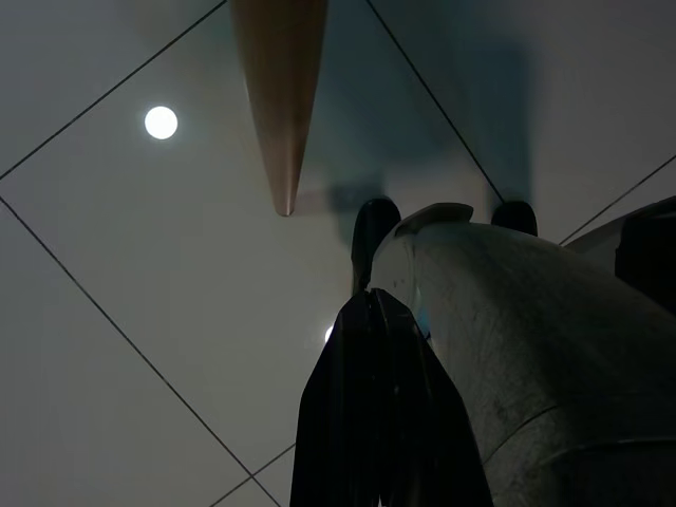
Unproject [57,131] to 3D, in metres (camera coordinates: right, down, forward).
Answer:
(-0.392, -0.167, 0.587)

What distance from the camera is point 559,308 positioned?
126 mm

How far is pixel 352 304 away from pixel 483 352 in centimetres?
5.1

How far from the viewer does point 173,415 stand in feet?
2.198

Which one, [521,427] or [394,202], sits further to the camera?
[394,202]

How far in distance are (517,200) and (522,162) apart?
0.054 m

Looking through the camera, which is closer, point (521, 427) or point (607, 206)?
point (521, 427)

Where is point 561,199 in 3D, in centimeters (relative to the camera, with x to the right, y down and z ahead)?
(31.9, -7.8, 62.6)

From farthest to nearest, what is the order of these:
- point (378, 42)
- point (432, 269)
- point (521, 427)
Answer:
point (378, 42)
point (432, 269)
point (521, 427)

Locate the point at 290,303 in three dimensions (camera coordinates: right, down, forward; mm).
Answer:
(-77, 76, 642)

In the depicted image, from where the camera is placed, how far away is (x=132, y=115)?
582 millimetres

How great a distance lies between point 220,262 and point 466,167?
0.379 metres

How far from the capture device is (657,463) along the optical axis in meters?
0.097

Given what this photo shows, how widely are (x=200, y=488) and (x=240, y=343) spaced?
26.2 centimetres

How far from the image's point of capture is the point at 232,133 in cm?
58.6

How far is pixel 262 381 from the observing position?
0.663 m

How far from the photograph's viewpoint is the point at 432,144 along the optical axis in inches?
23.72

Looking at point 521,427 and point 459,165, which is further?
point 459,165

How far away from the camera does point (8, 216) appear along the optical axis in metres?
0.607

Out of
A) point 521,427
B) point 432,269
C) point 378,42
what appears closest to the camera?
point 521,427

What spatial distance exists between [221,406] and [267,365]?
3.92 inches

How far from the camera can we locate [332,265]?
0.631 meters

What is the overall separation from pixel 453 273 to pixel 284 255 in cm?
47.5
